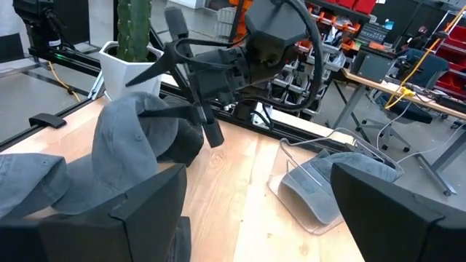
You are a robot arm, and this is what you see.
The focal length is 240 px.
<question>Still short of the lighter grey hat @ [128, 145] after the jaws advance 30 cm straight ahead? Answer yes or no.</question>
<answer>no</answer>
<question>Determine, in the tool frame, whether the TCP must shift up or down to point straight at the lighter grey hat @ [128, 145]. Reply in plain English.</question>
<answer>In the end effector's frame, the vertical direction toward the lighter grey hat @ [128, 145] is down.</answer>
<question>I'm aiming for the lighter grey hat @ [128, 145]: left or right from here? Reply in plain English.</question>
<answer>Compared with the jaws, the lighter grey hat @ [128, 145] is off to the left.</answer>
